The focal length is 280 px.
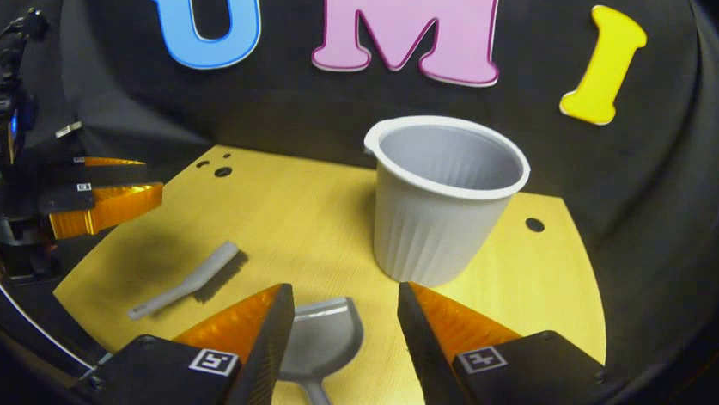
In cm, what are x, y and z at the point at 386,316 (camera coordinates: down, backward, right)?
(19.5, -38.0, 4.2)

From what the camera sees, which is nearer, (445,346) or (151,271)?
(445,346)

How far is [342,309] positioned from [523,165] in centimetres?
33.0

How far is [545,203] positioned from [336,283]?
1.750 feet

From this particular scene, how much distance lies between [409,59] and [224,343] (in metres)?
0.484

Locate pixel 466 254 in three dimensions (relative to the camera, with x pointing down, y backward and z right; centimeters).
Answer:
(8.1, -34.4, 14.3)

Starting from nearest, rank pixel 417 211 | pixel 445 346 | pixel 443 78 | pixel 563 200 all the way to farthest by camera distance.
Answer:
pixel 445 346 → pixel 417 211 → pixel 443 78 → pixel 563 200

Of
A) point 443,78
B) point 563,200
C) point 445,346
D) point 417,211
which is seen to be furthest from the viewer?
point 563,200

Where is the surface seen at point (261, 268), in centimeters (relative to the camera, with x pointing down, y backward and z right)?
(13.2, -43.8, -16.4)

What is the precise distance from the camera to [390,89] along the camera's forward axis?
46.8 centimetres

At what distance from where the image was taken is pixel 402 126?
0.404 metres

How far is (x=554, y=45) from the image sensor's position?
0.967 ft

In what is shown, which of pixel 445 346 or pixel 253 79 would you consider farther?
pixel 253 79

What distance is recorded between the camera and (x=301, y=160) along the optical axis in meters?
0.670

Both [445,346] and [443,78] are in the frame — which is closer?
[445,346]

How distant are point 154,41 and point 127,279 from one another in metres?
0.598

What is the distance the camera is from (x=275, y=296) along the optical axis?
13.4 centimetres

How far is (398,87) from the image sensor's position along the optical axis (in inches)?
18.11

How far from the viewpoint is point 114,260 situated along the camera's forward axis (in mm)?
393

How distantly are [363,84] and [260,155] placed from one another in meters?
0.361

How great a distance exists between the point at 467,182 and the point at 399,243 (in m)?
0.180

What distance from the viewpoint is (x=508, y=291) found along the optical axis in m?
0.404

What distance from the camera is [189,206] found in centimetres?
53.5
